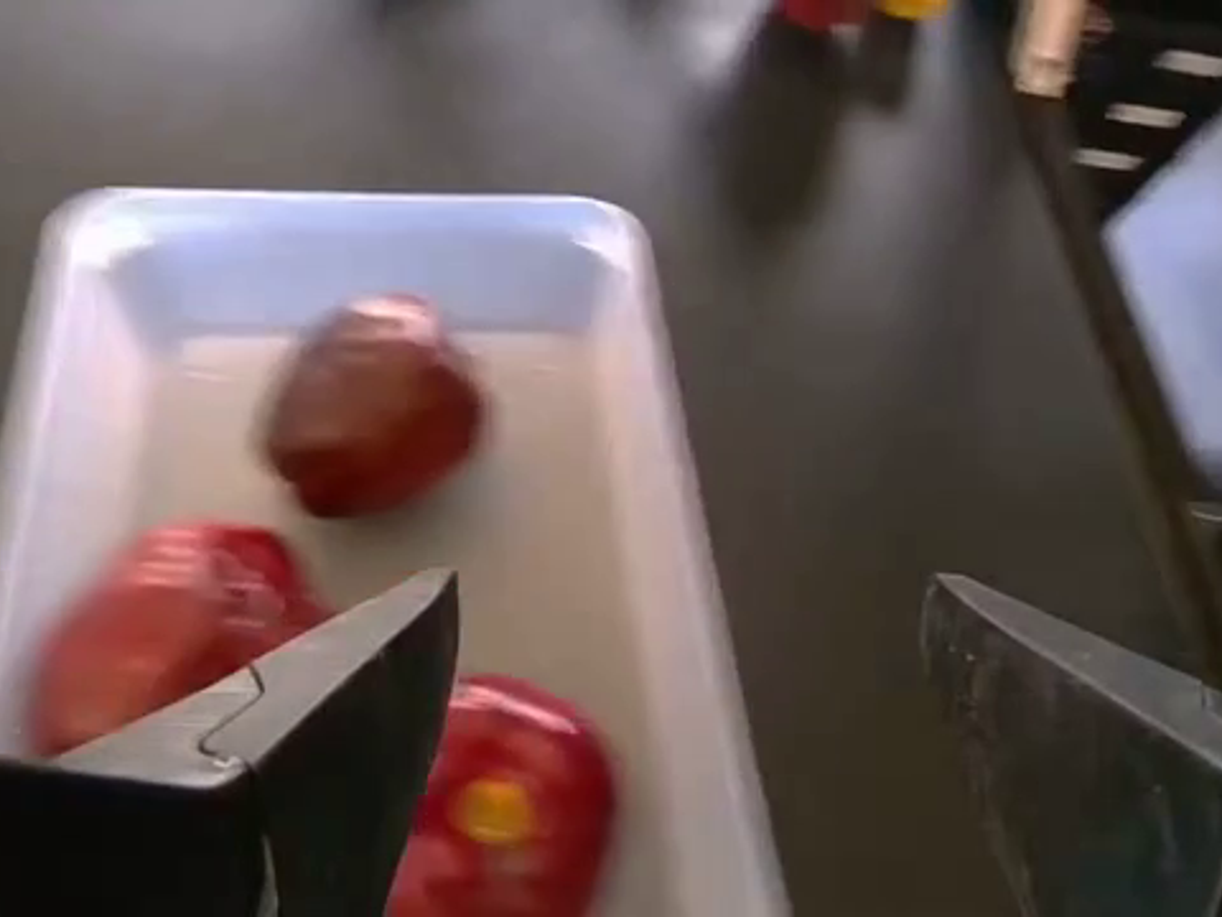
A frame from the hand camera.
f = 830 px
Q: If you scatter-plot the objects' pixel coordinates on matplotlib's default y-up axes without inverting them, which of the red pepper near x=197, y=599 or the dark red apple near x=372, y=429 is plotted higher?
A: the red pepper
Q: With image rows numbered from the top starting at zero, is the row number of the dark red apple larger than that of the red pepper near x=197, y=599?
A: no
